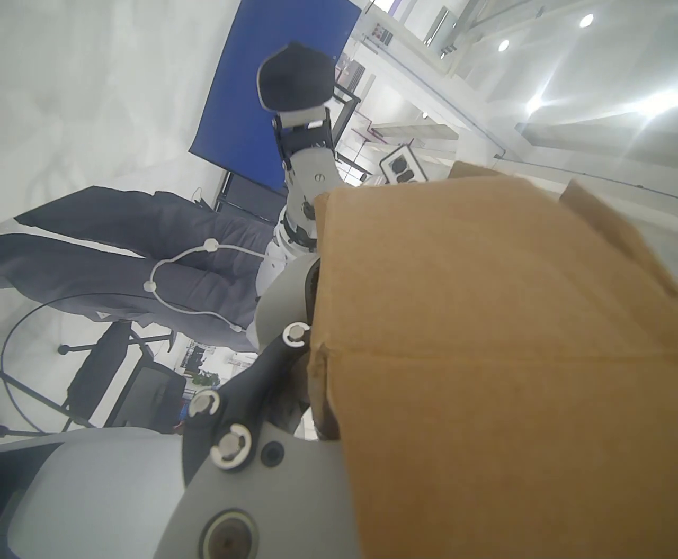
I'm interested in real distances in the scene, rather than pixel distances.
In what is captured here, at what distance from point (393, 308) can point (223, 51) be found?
23.15 inches

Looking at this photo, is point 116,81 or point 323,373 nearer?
point 323,373

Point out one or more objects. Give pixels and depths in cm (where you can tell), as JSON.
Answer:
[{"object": "ceiling lamps", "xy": [585, 21]}, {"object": "carton", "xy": [476, 344], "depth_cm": 6.2}]

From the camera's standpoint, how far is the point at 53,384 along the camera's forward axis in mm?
1355

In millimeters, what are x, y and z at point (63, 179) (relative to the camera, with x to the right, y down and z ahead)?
(-224, -84, 197)

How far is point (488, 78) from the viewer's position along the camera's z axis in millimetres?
4686

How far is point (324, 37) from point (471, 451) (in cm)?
66.3

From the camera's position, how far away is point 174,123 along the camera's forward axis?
1.207 feet

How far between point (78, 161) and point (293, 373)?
0.913 ft

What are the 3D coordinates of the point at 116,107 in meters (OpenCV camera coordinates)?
(-0.203, -0.165, 0.225)

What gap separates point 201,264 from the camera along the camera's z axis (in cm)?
76.2

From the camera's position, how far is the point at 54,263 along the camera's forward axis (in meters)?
0.617

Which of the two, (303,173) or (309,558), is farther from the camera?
(303,173)

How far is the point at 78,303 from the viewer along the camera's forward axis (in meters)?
0.623

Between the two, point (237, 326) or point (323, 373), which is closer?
point (323, 373)

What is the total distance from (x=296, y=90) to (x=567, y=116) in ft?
18.872

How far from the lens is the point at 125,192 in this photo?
771mm

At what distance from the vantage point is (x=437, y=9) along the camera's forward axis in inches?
175.22
